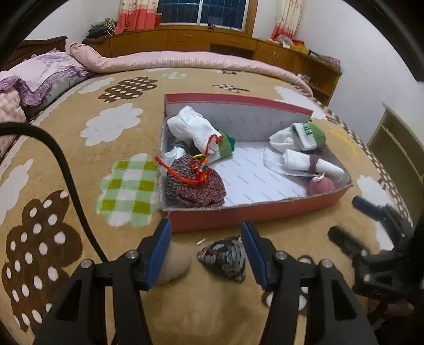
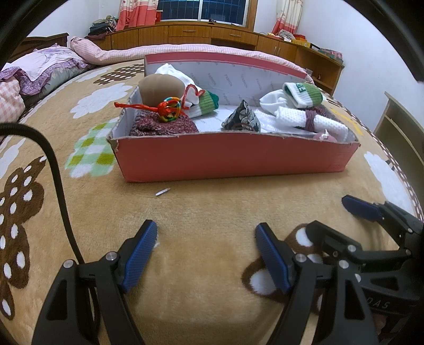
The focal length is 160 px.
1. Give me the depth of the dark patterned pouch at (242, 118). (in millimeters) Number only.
162
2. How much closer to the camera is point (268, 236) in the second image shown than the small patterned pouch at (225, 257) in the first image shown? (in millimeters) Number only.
31
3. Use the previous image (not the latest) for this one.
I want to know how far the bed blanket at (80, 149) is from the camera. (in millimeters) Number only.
255
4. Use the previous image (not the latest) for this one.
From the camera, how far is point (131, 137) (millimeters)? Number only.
278
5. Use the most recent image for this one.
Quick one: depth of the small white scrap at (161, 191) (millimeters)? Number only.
131
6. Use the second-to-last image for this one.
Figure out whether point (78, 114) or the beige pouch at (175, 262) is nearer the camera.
beige pouch at (175, 262)
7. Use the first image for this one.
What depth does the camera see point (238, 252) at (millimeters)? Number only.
130
